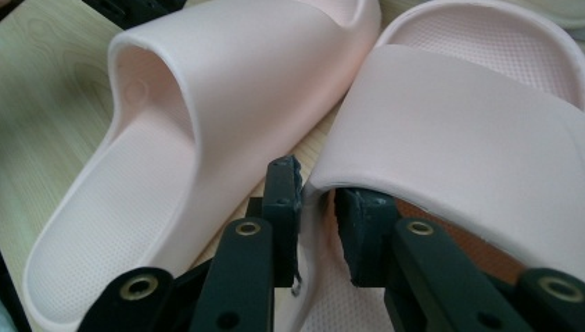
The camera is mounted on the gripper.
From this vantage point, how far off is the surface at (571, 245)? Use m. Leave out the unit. 0.082
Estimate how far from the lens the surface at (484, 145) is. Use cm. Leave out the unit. 9.5
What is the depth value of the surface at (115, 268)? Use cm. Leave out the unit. 15.4
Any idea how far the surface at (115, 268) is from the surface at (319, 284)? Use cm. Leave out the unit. 10.9
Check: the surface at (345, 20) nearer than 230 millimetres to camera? yes
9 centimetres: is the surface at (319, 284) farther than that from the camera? yes
